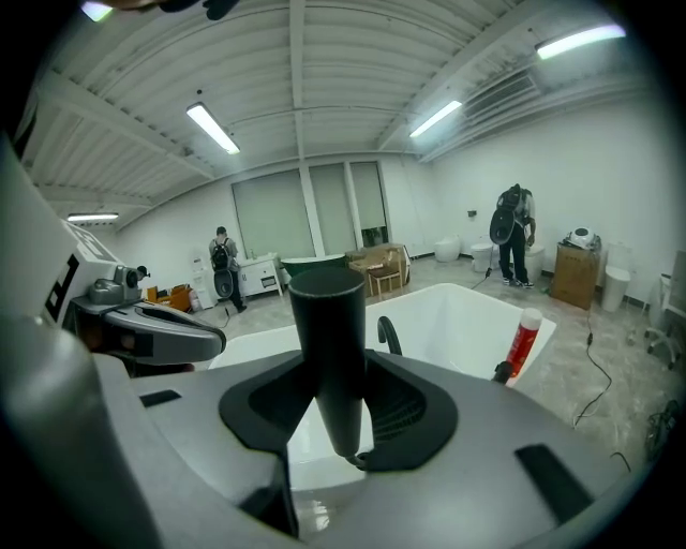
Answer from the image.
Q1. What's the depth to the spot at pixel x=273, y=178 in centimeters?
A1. About 318cm from the camera.

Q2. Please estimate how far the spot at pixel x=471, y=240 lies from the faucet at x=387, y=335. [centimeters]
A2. Straight line: 407cm.

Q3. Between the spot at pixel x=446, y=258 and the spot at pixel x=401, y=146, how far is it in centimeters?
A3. Close to 286cm.

